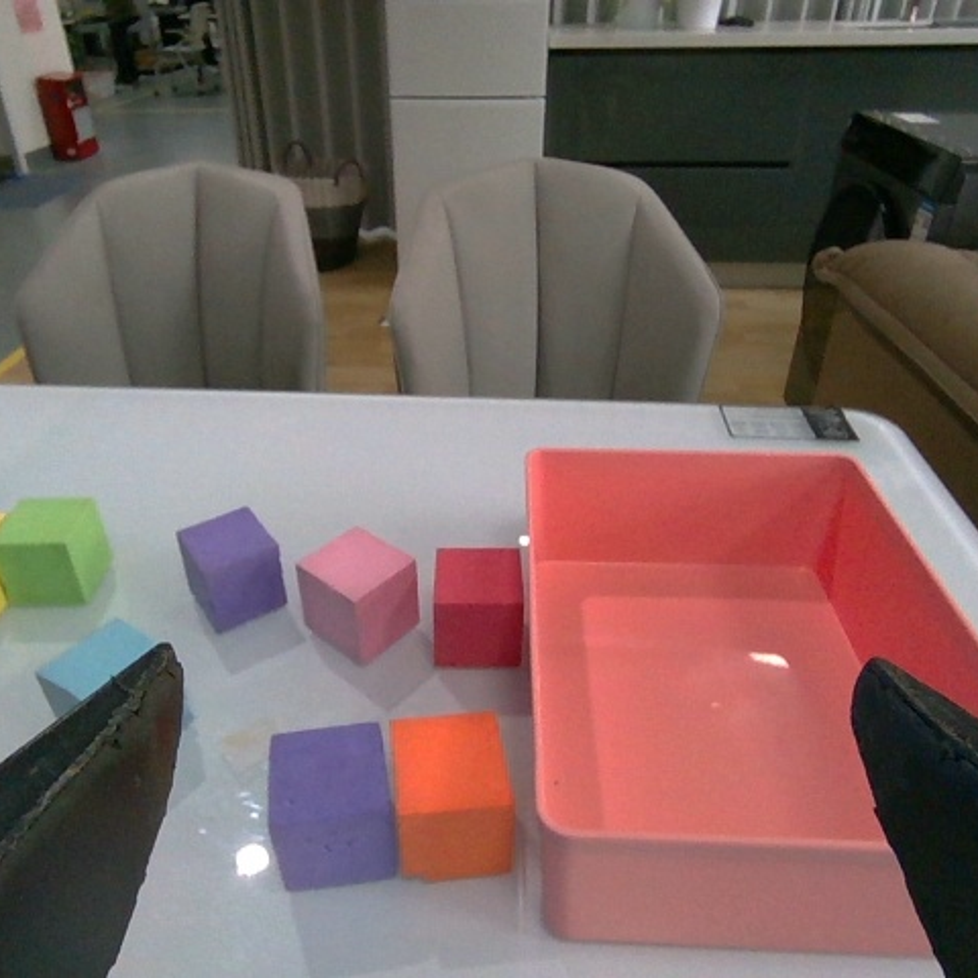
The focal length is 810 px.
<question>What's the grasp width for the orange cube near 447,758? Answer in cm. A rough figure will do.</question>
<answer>6</answer>
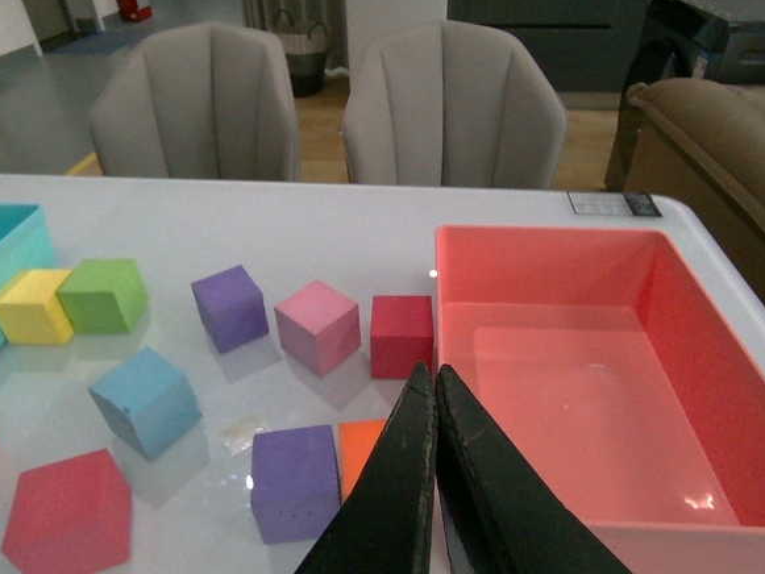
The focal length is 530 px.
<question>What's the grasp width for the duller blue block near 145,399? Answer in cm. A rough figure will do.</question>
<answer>8</answer>
